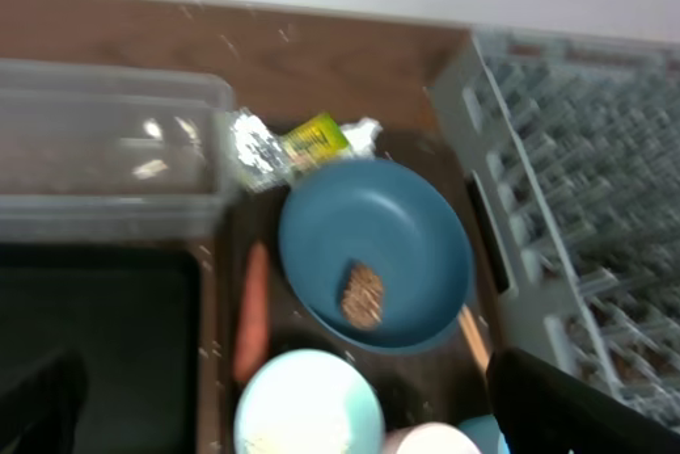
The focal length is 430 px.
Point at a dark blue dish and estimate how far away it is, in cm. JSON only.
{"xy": [368, 215], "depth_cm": 47.7}
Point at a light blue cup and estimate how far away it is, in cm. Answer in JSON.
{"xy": [309, 400], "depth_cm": 36.8}
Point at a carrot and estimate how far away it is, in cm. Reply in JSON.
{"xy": [252, 335], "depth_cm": 37.5}
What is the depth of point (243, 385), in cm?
36.1
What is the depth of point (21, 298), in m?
0.37
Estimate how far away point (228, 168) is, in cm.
37.4
